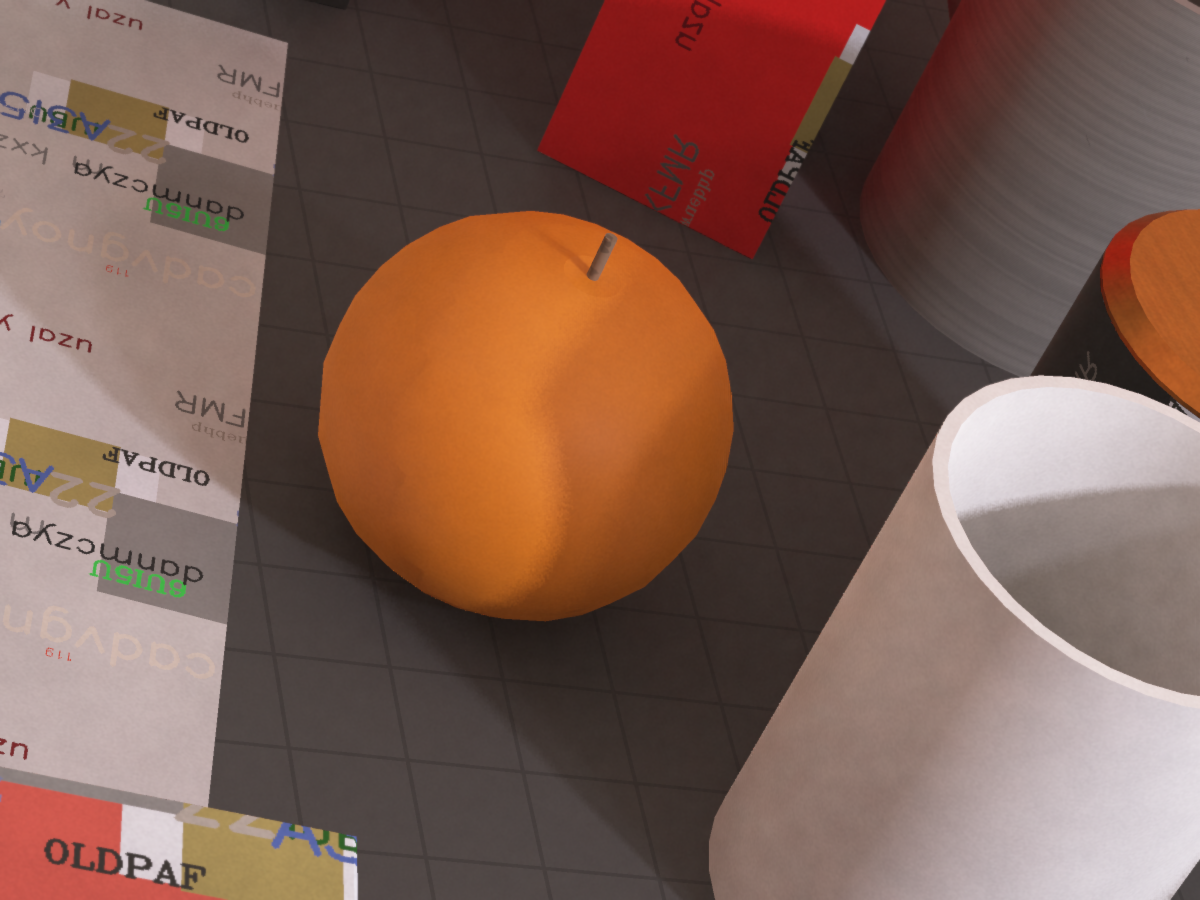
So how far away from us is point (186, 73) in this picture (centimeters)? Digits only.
81.8
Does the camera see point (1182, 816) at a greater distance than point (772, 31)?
no
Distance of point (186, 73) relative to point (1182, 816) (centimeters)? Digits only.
30.9
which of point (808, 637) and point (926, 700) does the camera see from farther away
point (808, 637)
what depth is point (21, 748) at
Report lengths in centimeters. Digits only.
65.4
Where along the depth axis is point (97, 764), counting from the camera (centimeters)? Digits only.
65.8
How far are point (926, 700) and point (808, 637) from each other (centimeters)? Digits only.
12.5
